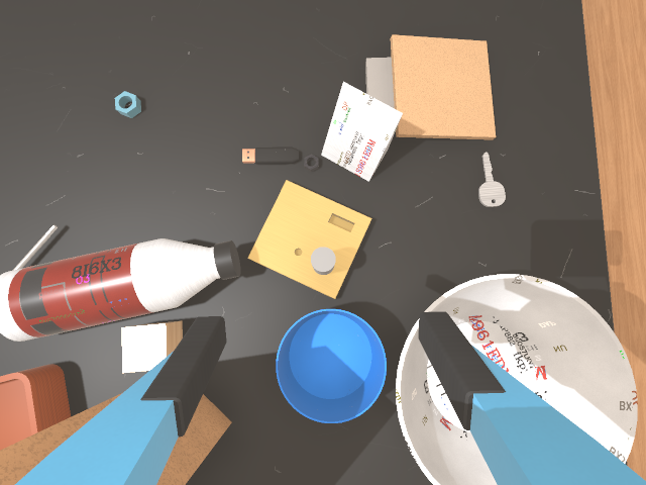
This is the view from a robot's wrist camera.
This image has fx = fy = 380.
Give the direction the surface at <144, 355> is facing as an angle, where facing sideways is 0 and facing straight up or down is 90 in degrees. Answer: Approx. 90 degrees
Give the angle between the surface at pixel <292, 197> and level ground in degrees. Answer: Approx. 0 degrees
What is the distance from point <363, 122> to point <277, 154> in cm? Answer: Approx. 8.6 centimetres
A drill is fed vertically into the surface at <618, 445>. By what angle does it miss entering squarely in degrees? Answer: Approx. 73 degrees
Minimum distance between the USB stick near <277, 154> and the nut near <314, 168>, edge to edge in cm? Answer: Approx. 0.5 centimetres
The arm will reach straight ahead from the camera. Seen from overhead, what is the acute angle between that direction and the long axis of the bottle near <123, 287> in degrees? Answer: Approx. 81 degrees
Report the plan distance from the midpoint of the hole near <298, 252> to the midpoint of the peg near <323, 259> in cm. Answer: Approx. 2.4 centimetres
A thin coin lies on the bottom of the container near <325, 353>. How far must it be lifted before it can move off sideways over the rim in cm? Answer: Approx. 4.5 centimetres
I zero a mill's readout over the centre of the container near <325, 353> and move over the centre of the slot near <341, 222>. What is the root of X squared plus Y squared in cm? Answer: Approx. 11.4 centimetres
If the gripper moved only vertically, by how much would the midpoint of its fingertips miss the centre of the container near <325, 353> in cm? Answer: Approx. 4.0 centimetres
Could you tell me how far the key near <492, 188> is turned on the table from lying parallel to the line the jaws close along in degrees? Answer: Approx. 87 degrees
